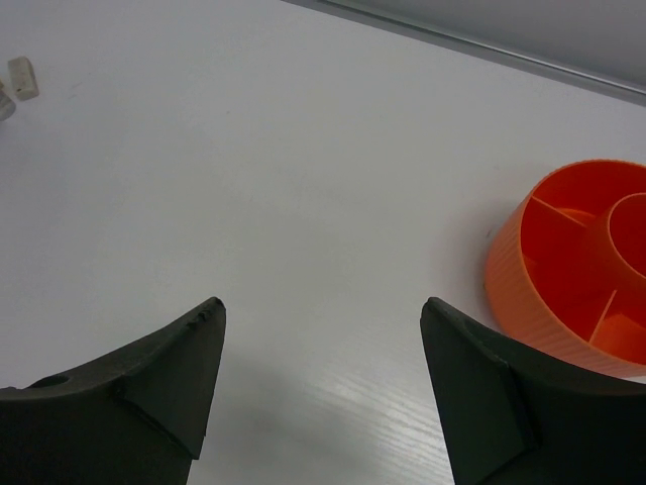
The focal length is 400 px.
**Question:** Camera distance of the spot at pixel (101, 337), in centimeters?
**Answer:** Around 33.1 cm.

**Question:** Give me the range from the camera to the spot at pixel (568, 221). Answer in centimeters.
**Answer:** 26.9 cm from the camera.

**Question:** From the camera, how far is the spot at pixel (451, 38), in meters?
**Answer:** Maybe 0.487 m.

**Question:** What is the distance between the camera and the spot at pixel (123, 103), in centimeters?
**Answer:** It's 43.2 cm away.

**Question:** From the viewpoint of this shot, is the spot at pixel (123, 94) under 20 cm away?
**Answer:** No

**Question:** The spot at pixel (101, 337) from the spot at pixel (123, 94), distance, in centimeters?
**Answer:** About 27.0 cm apart.

